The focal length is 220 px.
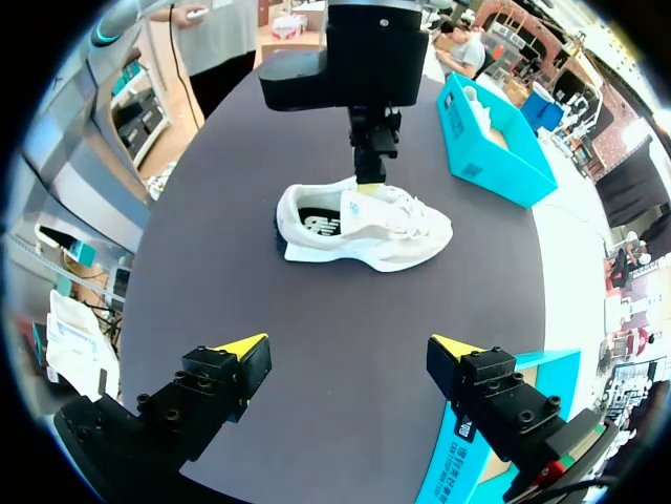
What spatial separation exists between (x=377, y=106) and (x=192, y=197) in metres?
0.40

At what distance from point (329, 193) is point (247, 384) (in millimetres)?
271

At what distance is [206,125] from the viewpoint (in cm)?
40.3

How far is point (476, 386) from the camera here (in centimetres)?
6.0

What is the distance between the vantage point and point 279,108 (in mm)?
124

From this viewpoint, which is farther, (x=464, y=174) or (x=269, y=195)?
(x=464, y=174)

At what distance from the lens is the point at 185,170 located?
35.9 cm

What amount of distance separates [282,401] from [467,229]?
475 mm

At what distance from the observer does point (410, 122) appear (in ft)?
1.65

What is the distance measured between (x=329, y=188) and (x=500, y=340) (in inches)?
17.44

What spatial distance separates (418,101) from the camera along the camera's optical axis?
555mm

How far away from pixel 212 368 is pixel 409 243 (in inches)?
11.74

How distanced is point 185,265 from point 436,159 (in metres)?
0.58

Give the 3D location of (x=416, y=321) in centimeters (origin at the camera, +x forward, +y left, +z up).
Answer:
(34.8, -11.1, -10.6)

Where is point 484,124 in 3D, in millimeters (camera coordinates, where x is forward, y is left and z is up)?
(475, -399, 396)

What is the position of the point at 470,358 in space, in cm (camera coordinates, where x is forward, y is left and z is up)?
(7.4, -4.9, -4.1)

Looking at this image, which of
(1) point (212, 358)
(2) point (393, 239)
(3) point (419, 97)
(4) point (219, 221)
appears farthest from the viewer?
(3) point (419, 97)

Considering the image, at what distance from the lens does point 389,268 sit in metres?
0.35

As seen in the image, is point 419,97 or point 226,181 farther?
point 419,97

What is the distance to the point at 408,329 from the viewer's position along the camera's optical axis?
342 mm

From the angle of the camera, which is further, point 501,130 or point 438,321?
point 501,130

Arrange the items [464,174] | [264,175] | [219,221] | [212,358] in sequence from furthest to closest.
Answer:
[464,174] > [264,175] > [219,221] > [212,358]

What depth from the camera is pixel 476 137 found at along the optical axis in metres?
0.36
